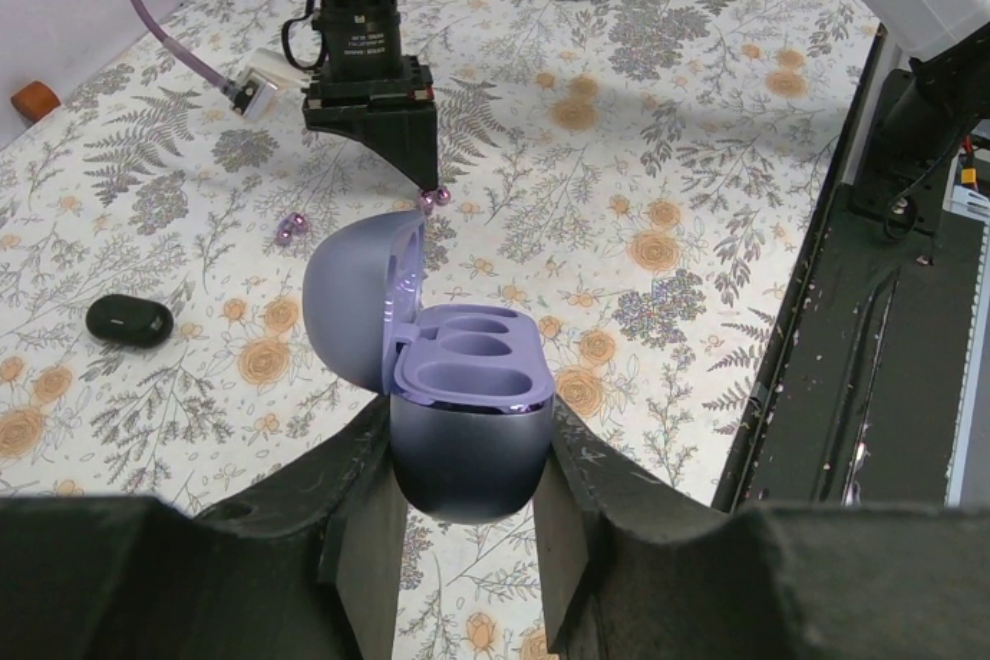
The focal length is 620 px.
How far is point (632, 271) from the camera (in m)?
0.507
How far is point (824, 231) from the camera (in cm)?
52.5
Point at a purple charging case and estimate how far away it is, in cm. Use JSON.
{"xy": [448, 357], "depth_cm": 10.5}
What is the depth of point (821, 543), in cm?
3.3
